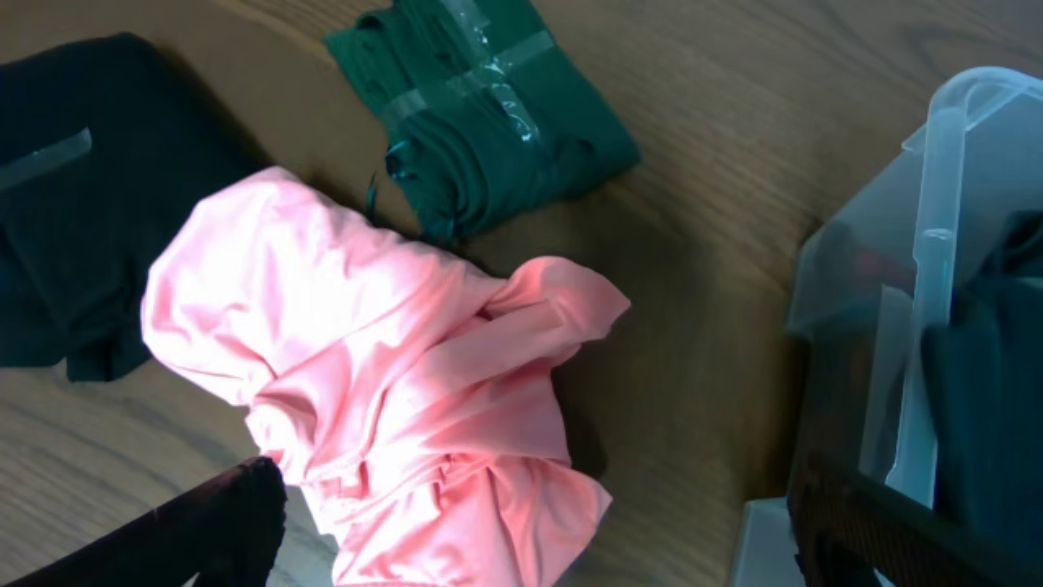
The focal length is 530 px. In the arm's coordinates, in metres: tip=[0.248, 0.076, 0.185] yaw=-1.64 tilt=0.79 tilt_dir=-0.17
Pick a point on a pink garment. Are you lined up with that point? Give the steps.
Pink garment: at (385, 353)
Where the gripper would land if lowered vertically: (486, 476)
Gap right in the picture ≈ -0.050 m
Gap up in the picture ≈ 0.055 m
Picture right, in the arm's axes = (cos(yaw), sin(yaw)) = (cos(-1.64), sin(-1.64)) = (-0.069, -0.998)
Picture up, in the arm's axes = (-sin(yaw), cos(yaw)) = (0.998, -0.069)
Move = gap right × picture right + gap up × picture up = -0.050 × (-0.069, -0.998) + 0.055 × (0.998, -0.069) = (0.058, 0.046) m
New position = tip + move = (0.248, 0.076) + (0.058, 0.046) = (0.306, 0.122) m
Distance to move = √(0.058² + 0.046²) = 0.074 m
Lined up (within 0.02 m)? 0.074 ≥ 0.02, so no
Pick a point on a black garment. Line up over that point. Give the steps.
Black garment: at (95, 97)
Where the gripper would land if lowered vertically: (486, 476)
Gap right in the picture ≈ -0.211 m
Gap up in the picture ≈ 0.186 m
Picture right, in the arm's axes = (cos(yaw), sin(yaw)) = (cos(-1.64), sin(-1.64)) = (-0.069, -0.998)
Picture up, in the arm's axes = (-sin(yaw), cos(yaw)) = (0.998, -0.069)
Move = gap right × picture right + gap up × picture up = -0.211 × (-0.069, -0.998) + 0.186 × (0.998, -0.069) = (0.200, 0.198) m
New position = tip + move = (0.248, 0.076) + (0.200, 0.198) = (0.448, 0.274) m
Distance to move = √(0.200² + 0.198²) = 0.281 m
Lined up already (within 0.02 m)? 0.281 ≥ 0.02, so no
